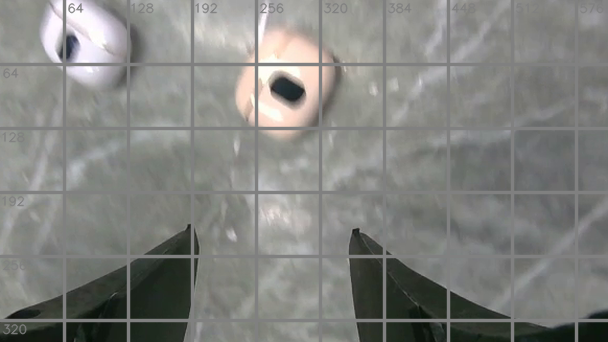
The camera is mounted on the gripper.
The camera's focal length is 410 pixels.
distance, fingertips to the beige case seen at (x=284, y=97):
8.8 centimetres
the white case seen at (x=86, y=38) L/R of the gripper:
left
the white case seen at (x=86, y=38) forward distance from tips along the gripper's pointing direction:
13.4 centimetres
